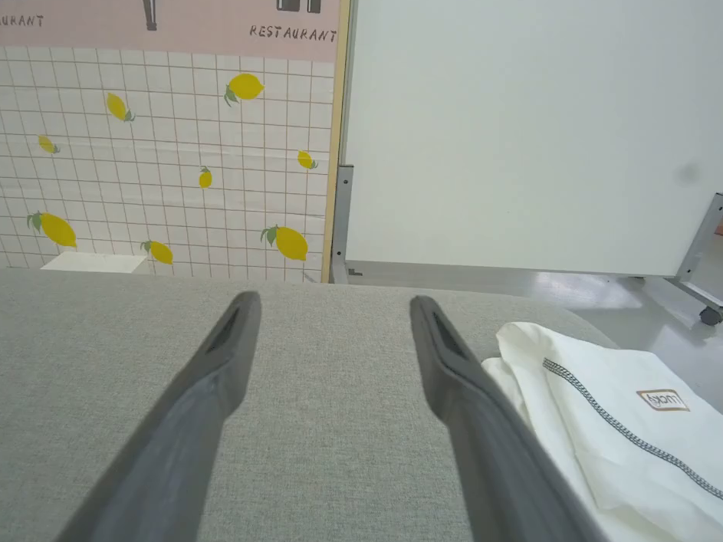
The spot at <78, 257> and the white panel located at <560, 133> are 51.4 in apart.
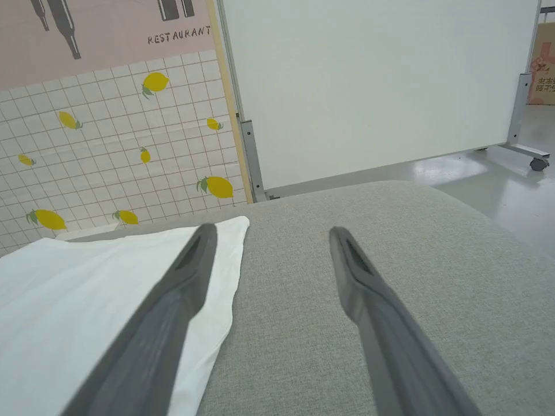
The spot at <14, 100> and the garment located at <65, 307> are 31.5 in apart.
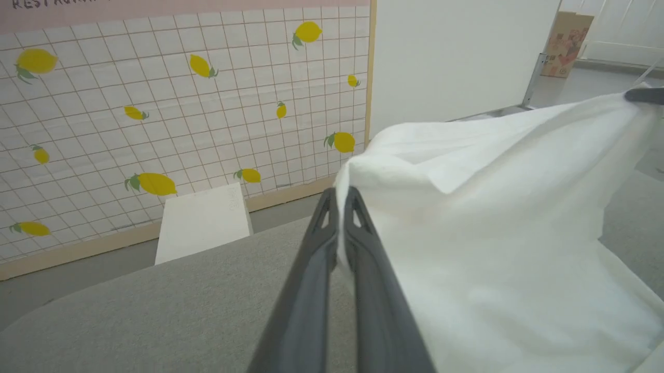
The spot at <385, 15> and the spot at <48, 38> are 35.9 in apart.
